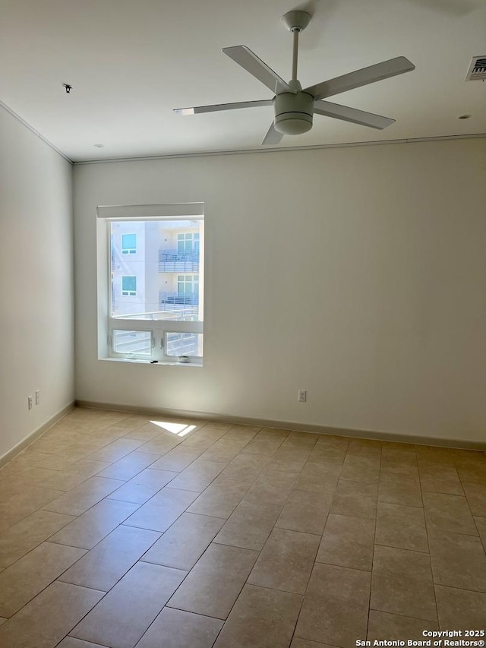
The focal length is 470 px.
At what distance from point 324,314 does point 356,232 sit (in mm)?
832

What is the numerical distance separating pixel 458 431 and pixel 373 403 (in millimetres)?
790

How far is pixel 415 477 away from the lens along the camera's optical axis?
3631mm

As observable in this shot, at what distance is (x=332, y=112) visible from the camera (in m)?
2.51

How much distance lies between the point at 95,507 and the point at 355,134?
3644 mm

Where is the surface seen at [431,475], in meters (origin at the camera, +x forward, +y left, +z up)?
(3.66, -1.48, -1.19)

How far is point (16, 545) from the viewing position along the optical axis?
2.59 metres

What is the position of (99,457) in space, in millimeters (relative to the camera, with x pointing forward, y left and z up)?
(3904, 1199, -1120)

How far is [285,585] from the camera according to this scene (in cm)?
228

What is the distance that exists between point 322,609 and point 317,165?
3.72 meters

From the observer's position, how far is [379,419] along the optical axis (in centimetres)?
449

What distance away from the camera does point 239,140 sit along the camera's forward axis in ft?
14.3

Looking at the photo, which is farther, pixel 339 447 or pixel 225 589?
pixel 339 447

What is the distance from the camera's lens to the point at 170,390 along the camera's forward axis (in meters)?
5.11

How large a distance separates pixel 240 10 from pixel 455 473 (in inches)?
139

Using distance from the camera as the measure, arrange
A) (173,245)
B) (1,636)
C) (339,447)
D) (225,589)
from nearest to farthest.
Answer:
(1,636) < (225,589) < (339,447) < (173,245)

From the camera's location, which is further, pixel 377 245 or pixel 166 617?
pixel 377 245

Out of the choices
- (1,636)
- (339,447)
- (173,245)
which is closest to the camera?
(1,636)

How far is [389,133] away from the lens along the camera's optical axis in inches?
161

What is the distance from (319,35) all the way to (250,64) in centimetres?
77

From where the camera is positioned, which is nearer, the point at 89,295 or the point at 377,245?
the point at 377,245

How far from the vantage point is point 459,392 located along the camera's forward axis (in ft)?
14.1

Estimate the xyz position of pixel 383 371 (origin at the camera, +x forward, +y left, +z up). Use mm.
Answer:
(4449, -1338, -449)
